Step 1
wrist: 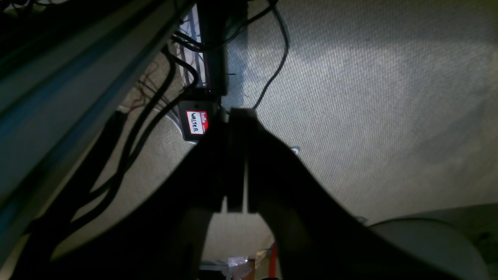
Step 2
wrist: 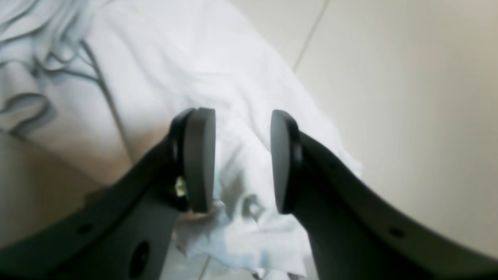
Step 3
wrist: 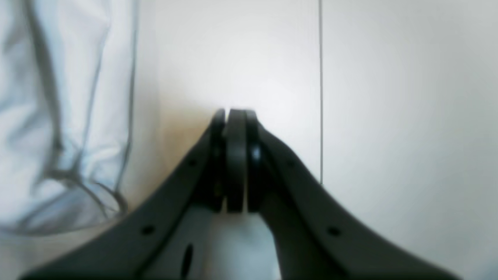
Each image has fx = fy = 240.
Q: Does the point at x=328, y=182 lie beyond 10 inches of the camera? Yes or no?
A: No.
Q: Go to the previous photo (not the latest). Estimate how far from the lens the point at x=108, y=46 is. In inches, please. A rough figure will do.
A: 7 inches.
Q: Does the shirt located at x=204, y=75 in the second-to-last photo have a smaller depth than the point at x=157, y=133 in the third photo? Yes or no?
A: No.
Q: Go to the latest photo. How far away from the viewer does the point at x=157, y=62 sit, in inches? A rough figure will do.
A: 7 inches.
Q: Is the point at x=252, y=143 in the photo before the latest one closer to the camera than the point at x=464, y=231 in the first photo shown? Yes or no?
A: Yes.
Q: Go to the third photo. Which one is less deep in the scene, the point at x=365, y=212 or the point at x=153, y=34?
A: The point at x=153, y=34.
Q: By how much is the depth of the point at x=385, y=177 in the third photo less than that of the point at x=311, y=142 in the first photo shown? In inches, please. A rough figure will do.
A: 23 inches.
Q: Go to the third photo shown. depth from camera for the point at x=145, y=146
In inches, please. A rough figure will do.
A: 7 inches.
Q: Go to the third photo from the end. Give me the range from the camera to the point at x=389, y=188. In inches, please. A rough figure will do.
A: 37 inches.
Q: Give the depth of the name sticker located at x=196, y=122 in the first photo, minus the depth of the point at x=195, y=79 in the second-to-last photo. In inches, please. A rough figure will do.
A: 16 inches.
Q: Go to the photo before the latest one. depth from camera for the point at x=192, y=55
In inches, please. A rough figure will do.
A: 8 inches.
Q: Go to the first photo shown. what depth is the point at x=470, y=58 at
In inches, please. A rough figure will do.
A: 23 inches.
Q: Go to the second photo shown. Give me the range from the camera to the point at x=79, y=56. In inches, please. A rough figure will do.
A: 7 inches.
